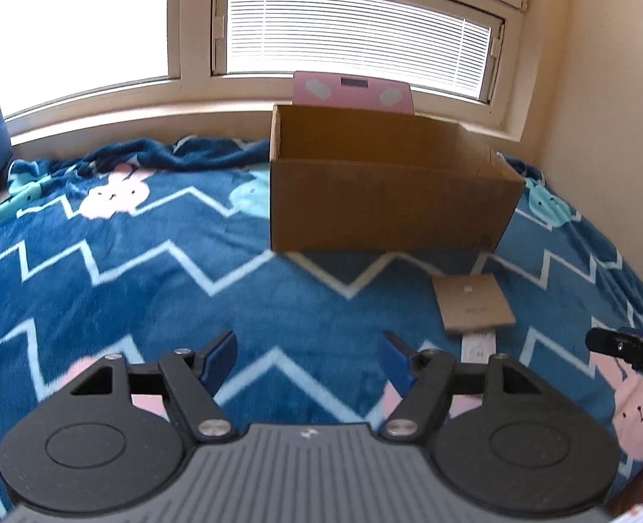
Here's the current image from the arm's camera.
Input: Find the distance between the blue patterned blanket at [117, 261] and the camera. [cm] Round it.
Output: about 36 cm
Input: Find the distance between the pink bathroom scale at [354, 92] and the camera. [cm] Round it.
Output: about 60 cm
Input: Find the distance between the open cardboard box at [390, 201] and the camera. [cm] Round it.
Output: about 36 cm
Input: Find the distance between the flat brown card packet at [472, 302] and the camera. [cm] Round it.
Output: about 33 cm
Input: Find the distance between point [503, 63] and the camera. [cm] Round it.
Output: about 61 cm
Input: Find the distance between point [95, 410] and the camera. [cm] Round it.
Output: about 6 cm
